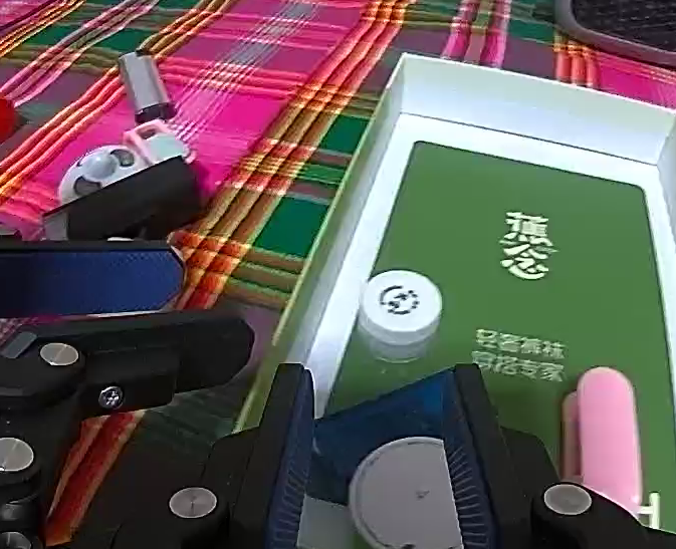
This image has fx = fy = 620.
Q1. What's the distance to point (233,145) from the camera position, in cm? Just the number.
A1. 30.4

Q2. Compare point (263,187) with point (169,534): which one is closer to the camera?
A2. point (169,534)

Q3. Would point (361,28) be farther from the viewpoint than point (373,235)?
A3. Yes.

Q4. Depth reading at point (219,215), in cm? Just the number.
A4. 26.6

Q5. Find the distance between point (333,167) and the camera. Give it in cm. Just the number.
A5. 29.2

Q6. I need the actual distance from point (373,235) to point (219,215), not the on-screen one. Give it in cm. Just the number.
A6. 6.8

